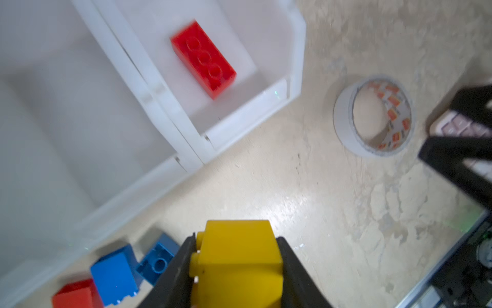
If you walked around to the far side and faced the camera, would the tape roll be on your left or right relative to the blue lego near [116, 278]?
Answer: left
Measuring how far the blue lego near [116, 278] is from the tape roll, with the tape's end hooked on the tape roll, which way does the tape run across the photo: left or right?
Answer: left
